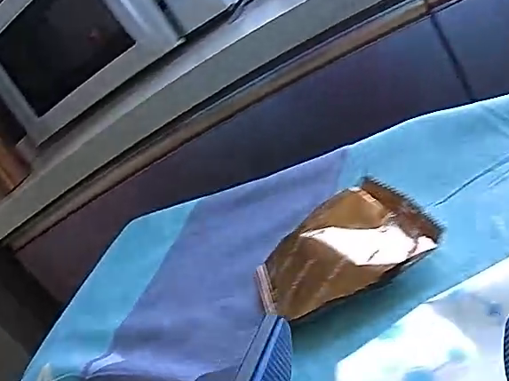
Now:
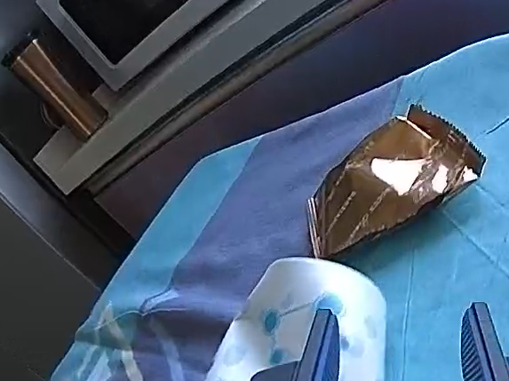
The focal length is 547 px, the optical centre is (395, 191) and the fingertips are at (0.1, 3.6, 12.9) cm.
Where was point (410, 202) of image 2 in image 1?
[369, 270]
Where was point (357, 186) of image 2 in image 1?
[313, 254]
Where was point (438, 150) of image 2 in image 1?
[392, 220]
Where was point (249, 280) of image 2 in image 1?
[198, 344]
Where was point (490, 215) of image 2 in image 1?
[447, 282]
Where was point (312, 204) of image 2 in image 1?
[263, 271]
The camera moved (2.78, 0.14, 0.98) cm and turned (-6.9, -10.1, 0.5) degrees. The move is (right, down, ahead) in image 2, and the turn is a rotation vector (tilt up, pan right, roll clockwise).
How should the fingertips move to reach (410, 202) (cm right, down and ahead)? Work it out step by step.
Match in image 1: (369, 270)
Lens distortion: small
Corrected for the turn = (369, 270) rotated by (6.9, 10.1, -0.5) degrees = (466, 204)
Shift in x = 466 - 410 = 56 px
Pixels from centre = 466 - 395 = 71 px
Depth = (focal length * move right - pixels from centre * move ahead) / shift = (547 * 2.78 - 71 * 0.98) / 56 = (1520.66 - 69.58) / 56 = 1451.08 / 56 = 25.9 cm
Right of the camera = (x - centre x) * depth / focal length = (410 - 395) * 25.9 / 547 = 0.7 cm
Down from the camera = (y - centre y) * depth / focal length = (202 - 191) * 25.9 / 547 = 0.5 cm
Offset = (right, down, depth) - fingertips = (0.7, 0.5, 25.9) - (0.1, 3.6, 12.9) = (0.6, -3.1, 13.0) cm
If I closed now, would that point be between the fingertips? no
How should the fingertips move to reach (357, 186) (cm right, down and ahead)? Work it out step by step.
Match in image 1: (313, 254)
Lens distortion: small
Corrected for the turn = (313, 254) rotated by (6.9, 10.1, -0.5) degrees = (411, 188)
Shift in x = 411 - 357 = 54 px
Pixels from centre = 411 - 395 = 16 px
Depth = (focal length * move right - pixels from centre * move ahead) / shift = (547 * 2.78 - 16 * 0.98) / 54 = (1520.66 - 15.68) / 54 = 1504.98 / 54 = 27.9 cm
Right of the camera = (x - centre x) * depth / focal length = (357 - 395) * 27.9 / 547 = -1.9 cm
Down from the camera = (y - centre y) * depth / focal length = (186 - 191) * 27.9 / 547 = -0.3 cm
Offset = (right, down, depth) - fingertips = (-1.9, -0.3, 27.9) - (0.1, 3.6, 12.9) = (-2.0, -3.9, 15.0) cm
If I closed now, would that point be between the fingertips? no
